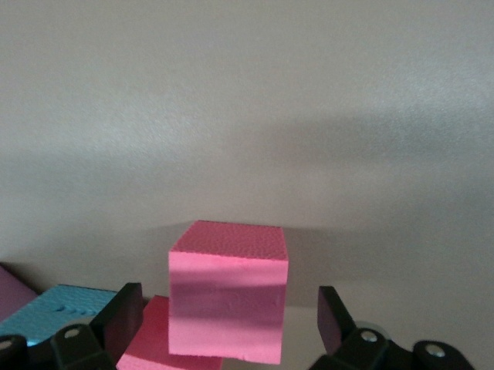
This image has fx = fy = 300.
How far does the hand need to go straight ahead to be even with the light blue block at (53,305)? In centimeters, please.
Around 3.3 centimeters to go.
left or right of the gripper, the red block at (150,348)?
Left!
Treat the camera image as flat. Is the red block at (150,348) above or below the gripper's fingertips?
The red block at (150,348) appears below the gripper's fingertips in the camera image.
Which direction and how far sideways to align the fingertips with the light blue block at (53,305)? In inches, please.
About 4.8 inches to the left.
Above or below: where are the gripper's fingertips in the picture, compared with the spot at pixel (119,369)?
The gripper's fingertips appear above the spot at pixel (119,369) in the picture.
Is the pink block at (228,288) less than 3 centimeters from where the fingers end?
Yes
